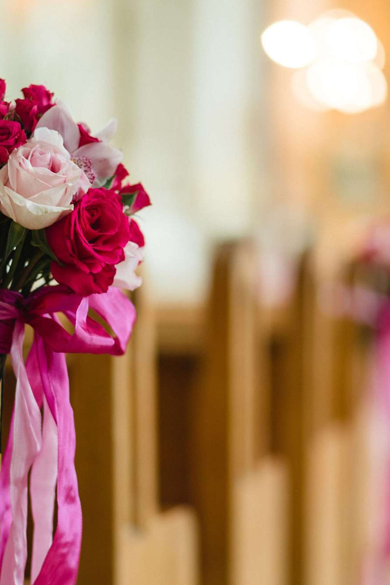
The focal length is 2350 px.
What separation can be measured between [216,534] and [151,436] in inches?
34.8

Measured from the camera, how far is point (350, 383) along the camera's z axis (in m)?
6.46

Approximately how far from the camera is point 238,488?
4400mm

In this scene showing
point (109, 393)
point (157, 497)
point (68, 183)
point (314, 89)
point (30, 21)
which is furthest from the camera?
point (314, 89)

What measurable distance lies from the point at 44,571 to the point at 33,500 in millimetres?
104

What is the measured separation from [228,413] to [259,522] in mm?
518

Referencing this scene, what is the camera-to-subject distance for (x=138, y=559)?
11.2 ft

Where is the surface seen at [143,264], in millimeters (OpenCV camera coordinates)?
(-72, -39, 3244)

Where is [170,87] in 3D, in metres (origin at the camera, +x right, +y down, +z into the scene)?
(-0.14, -1.18, 13.54)

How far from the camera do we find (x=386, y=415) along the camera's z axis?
707 centimetres

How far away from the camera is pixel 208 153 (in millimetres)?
13733

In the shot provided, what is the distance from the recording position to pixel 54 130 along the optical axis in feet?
7.94

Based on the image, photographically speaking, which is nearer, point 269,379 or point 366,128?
point 269,379

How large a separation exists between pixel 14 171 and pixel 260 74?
12222 mm

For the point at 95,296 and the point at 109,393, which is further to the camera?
the point at 109,393

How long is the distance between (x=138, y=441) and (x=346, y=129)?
13.3 m

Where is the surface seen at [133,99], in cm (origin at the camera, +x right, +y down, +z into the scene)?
(-35, -110, 1339)

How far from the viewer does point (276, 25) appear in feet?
48.2

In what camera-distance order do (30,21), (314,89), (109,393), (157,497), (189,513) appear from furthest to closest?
(314,89), (30,21), (157,497), (189,513), (109,393)

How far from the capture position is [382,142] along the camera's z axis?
16.9m

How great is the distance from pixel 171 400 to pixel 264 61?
28.7ft

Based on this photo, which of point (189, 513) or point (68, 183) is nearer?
point (68, 183)

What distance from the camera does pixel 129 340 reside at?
326 cm
